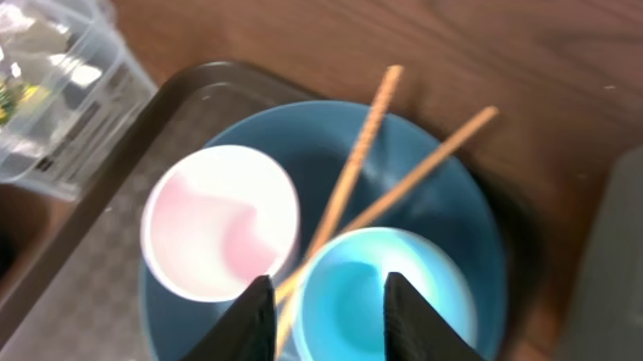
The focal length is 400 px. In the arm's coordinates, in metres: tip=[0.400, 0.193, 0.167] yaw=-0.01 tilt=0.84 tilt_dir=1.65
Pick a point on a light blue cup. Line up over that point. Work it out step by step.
Light blue cup: pixel (342, 281)
Going straight down, the gripper lands at: (344, 324)
Offset right in the picture: about 0.000 m
Offset up in the picture: about 0.025 m
Picture right, in the arm's axes = (cos(yaw), sin(yaw)) = (cos(-0.01), sin(-0.01)) = (1.000, -0.010)
Picture up, in the arm's axes = (-sin(yaw), cos(yaw)) = (0.010, 1.000)
Move = offset right * picture right + offset up * picture up = 0.000 * (1.000, -0.010) + 0.025 * (0.010, 1.000) = (0.000, 0.025) m
Goal = tip + move = (0.400, 0.193) + (0.000, 0.025) = (0.400, 0.218) m
Distance to move = sqrt(0.000^2 + 0.025^2) = 0.025 m
Lined up to begin with (within 0.02 m)? 0.025 >= 0.02, so no
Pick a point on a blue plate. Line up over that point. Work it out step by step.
Blue plate: pixel (288, 128)
Going straight down, the gripper lands at: (344, 324)
Offset right in the picture: about -0.034 m
Offset up in the picture: about 0.121 m
Picture right, in the arm's axes = (cos(yaw), sin(yaw)) = (cos(-0.01), sin(-0.01)) = (1.000, -0.010)
Picture up, in the arm's axes = (-sin(yaw), cos(yaw)) = (0.010, 1.000)
Move = offset right * picture right + offset up * picture up = -0.034 * (1.000, -0.010) + 0.121 * (0.010, 1.000) = (-0.033, 0.121) m
Goal = tip + move = (0.400, 0.193) + (-0.033, 0.121) = (0.367, 0.314) m
Distance to move = sqrt((-0.033)^2 + 0.121^2) = 0.125 m
Lined up to begin with (within 0.02 m)? 0.125 >= 0.02, so no
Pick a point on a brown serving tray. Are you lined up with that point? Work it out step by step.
Brown serving tray: pixel (117, 177)
Going straight down, the gripper lands at: (344, 324)
Offset right in the picture: about -0.170 m
Offset up in the picture: about 0.101 m
Picture right, in the arm's axes = (cos(yaw), sin(yaw)) = (cos(-0.01), sin(-0.01)) = (1.000, -0.010)
Picture up, in the arm's axes = (-sin(yaw), cos(yaw)) = (0.010, 1.000)
Move = offset right * picture right + offset up * picture up = -0.170 * (1.000, -0.010) + 0.101 * (0.010, 1.000) = (-0.169, 0.103) m
Goal = tip + move = (0.400, 0.193) + (-0.169, 0.103) = (0.231, 0.296) m
Distance to move = sqrt((-0.169)^2 + 0.103^2) = 0.198 m
Lined up (within 0.02 m)? 0.198 >= 0.02, so no
